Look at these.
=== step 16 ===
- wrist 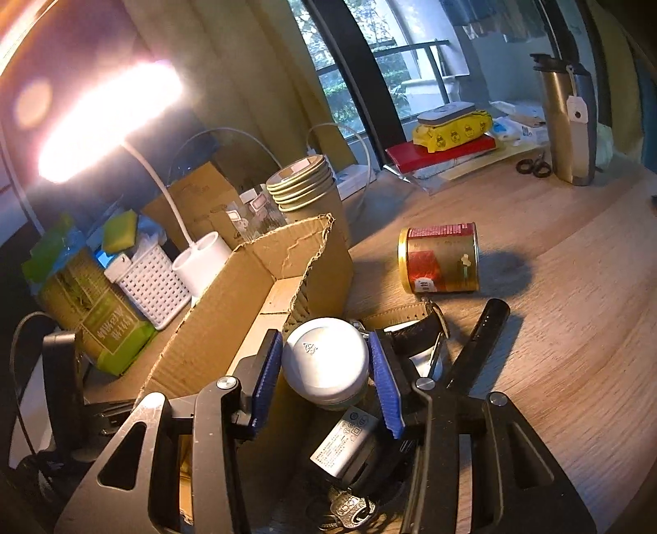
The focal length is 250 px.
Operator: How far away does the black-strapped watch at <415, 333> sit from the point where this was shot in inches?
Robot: 5.7
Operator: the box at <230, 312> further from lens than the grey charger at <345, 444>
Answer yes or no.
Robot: yes
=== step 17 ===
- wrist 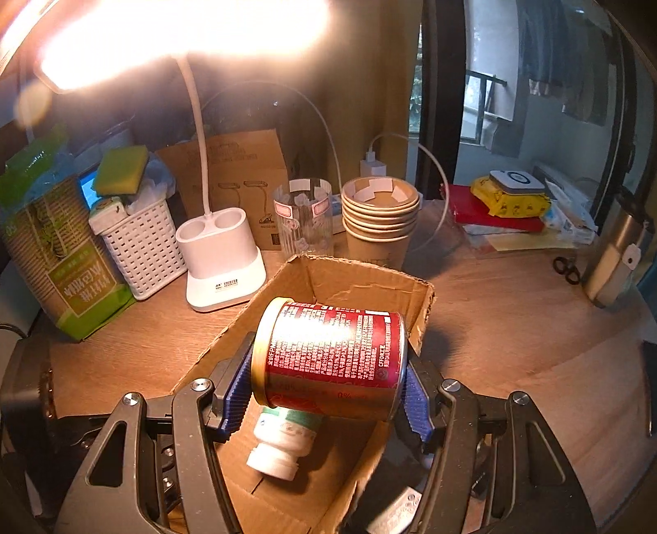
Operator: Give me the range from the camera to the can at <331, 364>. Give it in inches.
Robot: 3.6
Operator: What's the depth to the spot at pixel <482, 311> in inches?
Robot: 9.6
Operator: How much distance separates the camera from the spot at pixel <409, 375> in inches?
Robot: 3.5
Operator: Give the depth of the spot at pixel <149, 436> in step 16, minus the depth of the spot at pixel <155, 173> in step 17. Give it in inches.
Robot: -8.8
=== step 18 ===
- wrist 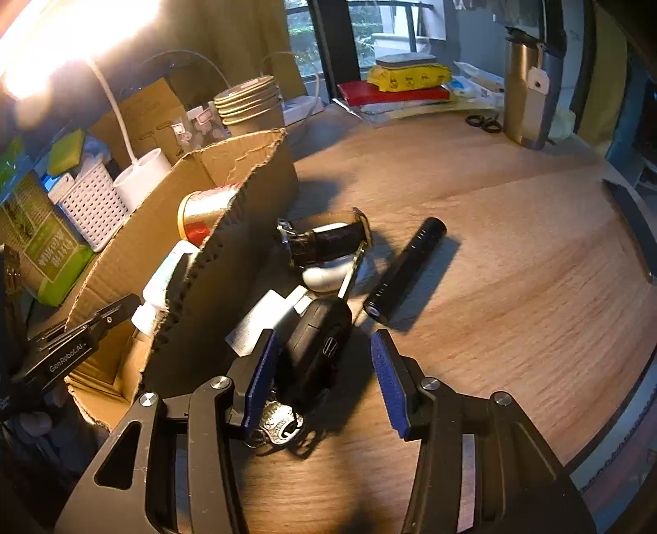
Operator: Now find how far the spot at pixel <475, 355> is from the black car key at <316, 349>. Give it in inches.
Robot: 3.8
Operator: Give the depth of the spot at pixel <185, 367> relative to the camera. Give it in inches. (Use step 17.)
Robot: 8.5
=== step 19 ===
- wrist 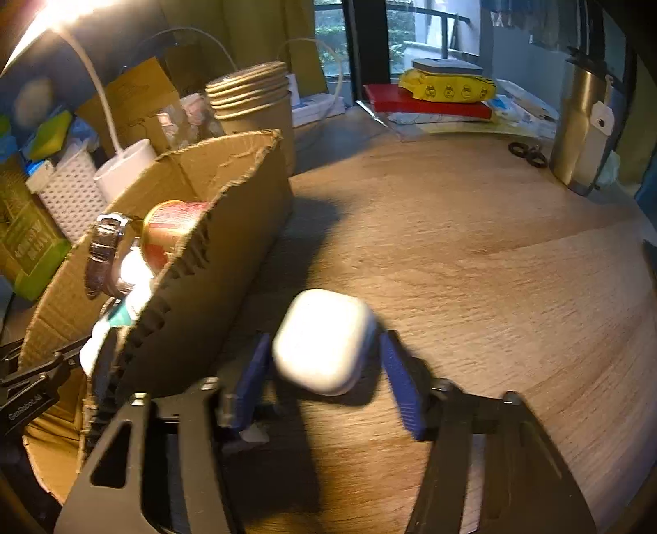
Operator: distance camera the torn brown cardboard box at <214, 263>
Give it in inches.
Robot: 4.5
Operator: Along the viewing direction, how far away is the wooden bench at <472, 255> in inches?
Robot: 6.1
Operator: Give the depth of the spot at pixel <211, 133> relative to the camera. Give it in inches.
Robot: 8.5
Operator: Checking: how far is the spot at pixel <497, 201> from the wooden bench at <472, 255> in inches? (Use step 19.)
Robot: 3.1
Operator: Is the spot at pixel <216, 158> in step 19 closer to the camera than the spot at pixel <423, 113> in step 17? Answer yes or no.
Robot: yes
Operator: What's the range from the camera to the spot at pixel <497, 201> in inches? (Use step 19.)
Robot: 7.2
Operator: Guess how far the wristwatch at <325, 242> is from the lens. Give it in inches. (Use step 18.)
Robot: 6.3
